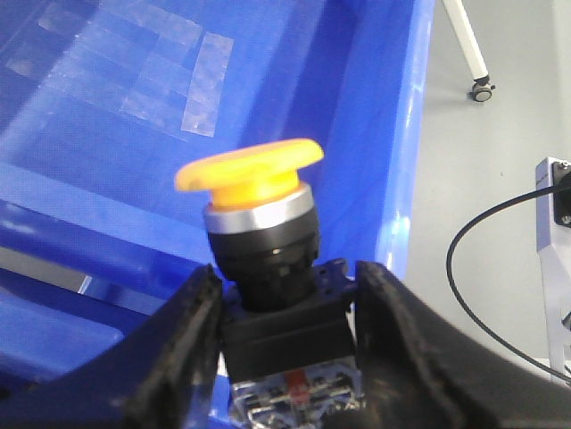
**Question:** For the log: distance between the surface at (78, 349) and the surface at (374, 269)? Use centimetres. Format: JSON
**Answer:** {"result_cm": 11.4}

**Question:** I'd like to know which is nearer the camera: the surface at (267, 263) or the surface at (274, 97). Format: JSON
**Answer:** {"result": "surface at (267, 263)"}

**Question:** Who's farther from the camera here, the surface at (136, 354) or the surface at (68, 87)? Format: JSON
**Answer:** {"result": "surface at (68, 87)"}

**Question:** What's the distance from my viewpoint to the surface at (78, 349)? Use centimetres. Format: JSON
**Answer:** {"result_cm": 15.8}

**Question:** How far from the camera would you say the surface at (393, 242) is? Use centimetres. Format: JSON
**Answer:** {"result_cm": 21.3}

